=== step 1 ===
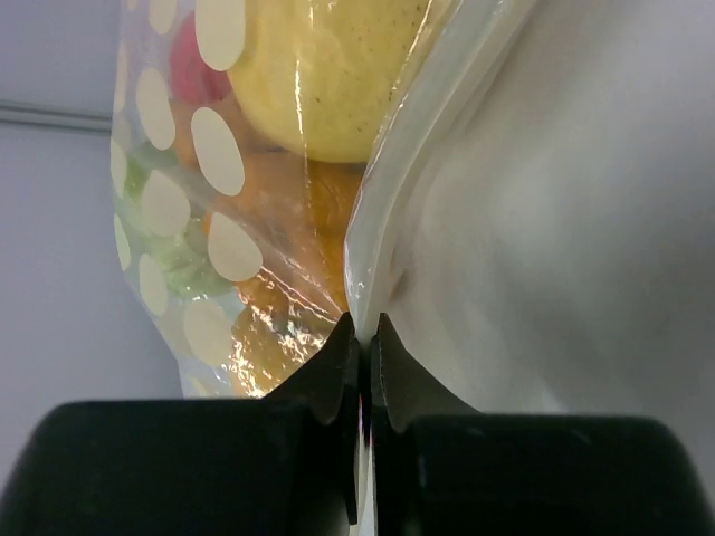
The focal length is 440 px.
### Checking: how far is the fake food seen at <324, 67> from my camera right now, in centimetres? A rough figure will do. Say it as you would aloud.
fourteen centimetres

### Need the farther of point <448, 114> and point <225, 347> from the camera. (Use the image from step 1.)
point <225, 347>

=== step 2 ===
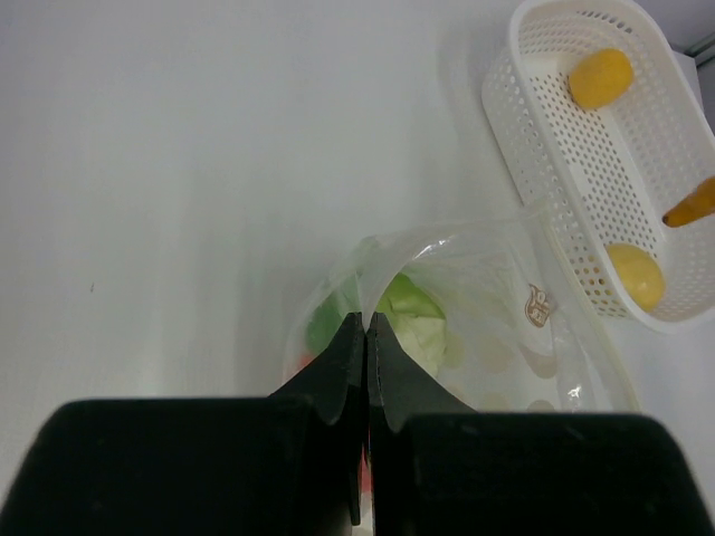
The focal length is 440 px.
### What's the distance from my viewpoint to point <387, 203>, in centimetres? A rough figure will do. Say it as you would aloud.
forty-one centimetres

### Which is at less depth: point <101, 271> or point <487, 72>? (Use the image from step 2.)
point <101, 271>

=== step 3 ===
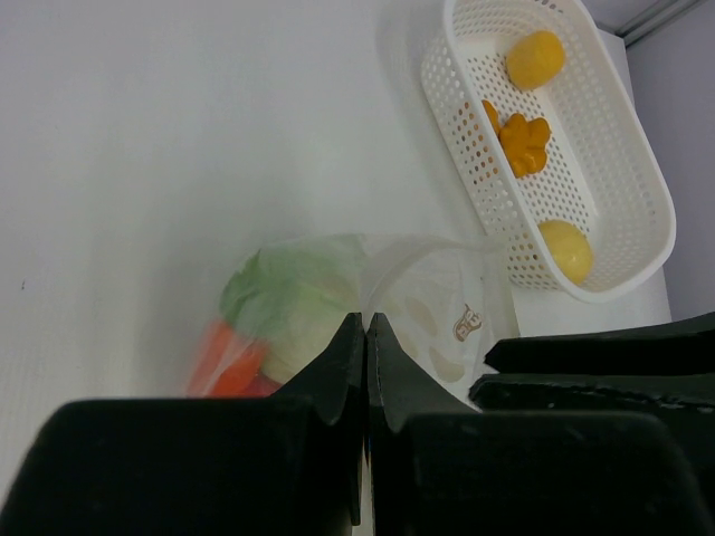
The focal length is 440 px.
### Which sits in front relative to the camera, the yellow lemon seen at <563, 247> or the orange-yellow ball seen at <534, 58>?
the yellow lemon

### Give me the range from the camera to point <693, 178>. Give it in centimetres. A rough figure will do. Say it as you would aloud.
sixty-three centimetres

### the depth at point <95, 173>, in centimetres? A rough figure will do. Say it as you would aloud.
thirty-three centimetres

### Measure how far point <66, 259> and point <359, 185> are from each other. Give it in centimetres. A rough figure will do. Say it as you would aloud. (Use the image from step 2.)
twenty-four centimetres

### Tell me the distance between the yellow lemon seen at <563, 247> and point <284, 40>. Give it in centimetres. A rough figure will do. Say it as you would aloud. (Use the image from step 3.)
thirty-four centimetres

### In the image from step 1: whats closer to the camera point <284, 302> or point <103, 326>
point <284, 302>

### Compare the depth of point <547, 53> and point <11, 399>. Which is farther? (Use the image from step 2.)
point <547, 53>

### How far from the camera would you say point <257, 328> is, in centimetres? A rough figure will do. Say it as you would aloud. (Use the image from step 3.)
thirty-five centimetres

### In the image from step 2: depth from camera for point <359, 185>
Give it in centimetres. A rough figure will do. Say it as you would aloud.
forty centimetres

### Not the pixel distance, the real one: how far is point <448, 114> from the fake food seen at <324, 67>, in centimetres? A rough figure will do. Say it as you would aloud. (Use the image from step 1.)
four centimetres

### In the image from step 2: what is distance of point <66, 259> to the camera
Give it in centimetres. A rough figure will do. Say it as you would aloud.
thirty-one centimetres

